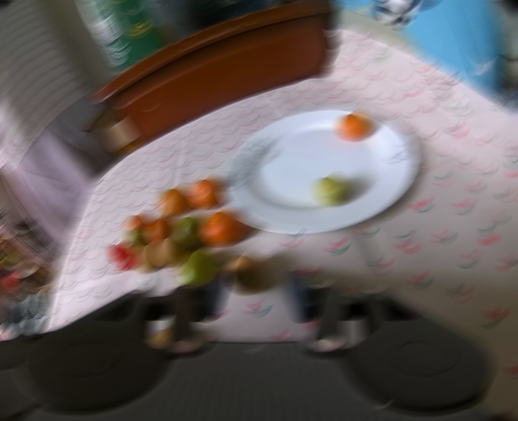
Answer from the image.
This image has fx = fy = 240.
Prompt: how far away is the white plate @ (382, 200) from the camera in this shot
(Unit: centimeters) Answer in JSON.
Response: {"value_cm": 17.4}

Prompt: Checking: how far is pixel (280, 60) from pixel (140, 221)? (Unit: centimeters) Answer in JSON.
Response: {"value_cm": 37.2}

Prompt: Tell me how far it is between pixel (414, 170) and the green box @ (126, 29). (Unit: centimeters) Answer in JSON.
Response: {"value_cm": 49.1}

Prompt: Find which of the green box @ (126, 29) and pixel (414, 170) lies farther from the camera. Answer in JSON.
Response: {"value": "green box @ (126, 29)"}

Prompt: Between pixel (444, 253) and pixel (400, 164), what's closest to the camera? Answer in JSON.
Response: {"value": "pixel (444, 253)"}

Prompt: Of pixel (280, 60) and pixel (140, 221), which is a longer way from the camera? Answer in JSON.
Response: {"value": "pixel (280, 60)"}

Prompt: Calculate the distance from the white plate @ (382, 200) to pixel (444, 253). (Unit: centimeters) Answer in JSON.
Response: {"value_cm": 6.7}

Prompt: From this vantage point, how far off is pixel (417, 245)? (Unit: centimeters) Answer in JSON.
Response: {"value_cm": 15.1}

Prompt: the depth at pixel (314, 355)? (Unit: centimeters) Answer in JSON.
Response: {"value_cm": 5.3}

